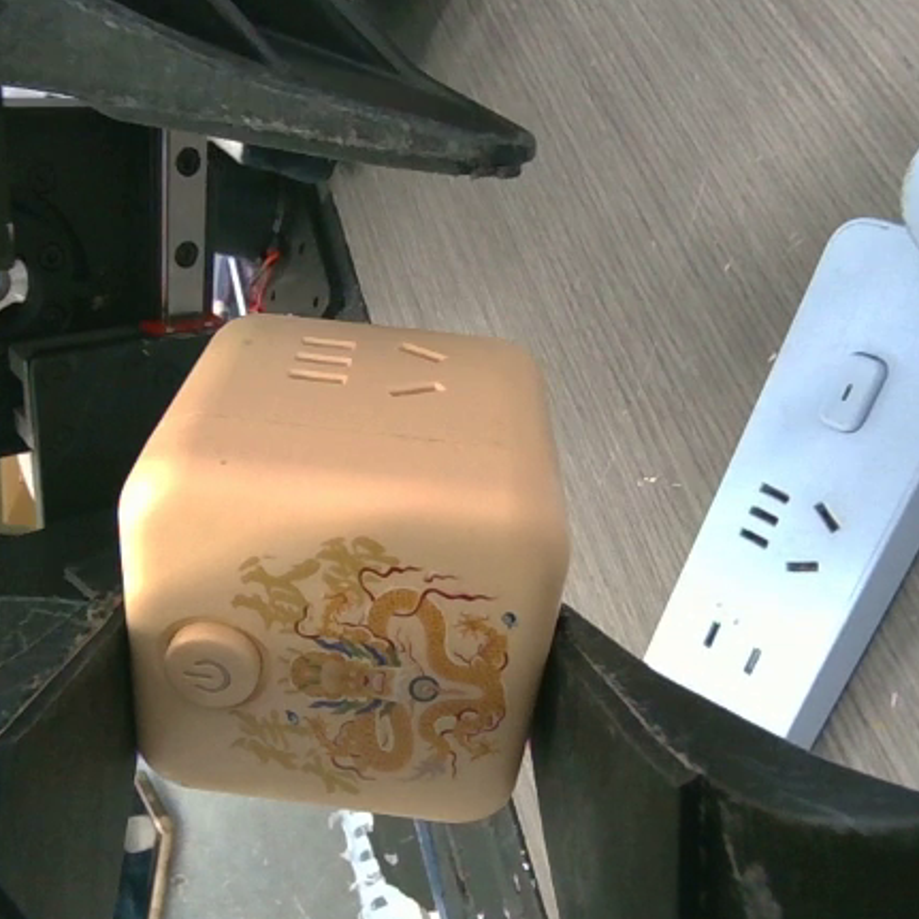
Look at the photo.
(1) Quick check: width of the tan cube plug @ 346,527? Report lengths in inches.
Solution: Approximately 2.1 inches
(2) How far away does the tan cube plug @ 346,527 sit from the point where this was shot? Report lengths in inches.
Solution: Approximately 4.3 inches
